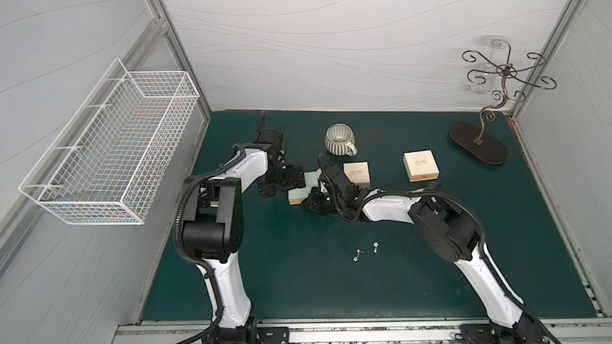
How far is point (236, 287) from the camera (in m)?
0.608
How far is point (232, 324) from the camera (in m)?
0.632
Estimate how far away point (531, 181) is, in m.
1.067
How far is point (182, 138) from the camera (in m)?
0.739
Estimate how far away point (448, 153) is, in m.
1.160
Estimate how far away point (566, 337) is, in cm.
78.0
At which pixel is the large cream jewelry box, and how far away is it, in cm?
(420, 166), 104.8 cm
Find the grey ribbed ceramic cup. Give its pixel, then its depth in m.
(342, 142), 1.055 m
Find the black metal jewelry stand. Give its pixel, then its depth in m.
(470, 137), 1.136 m
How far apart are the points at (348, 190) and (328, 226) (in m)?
0.178
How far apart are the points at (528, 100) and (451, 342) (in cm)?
87.9
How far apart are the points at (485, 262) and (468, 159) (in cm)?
55.0
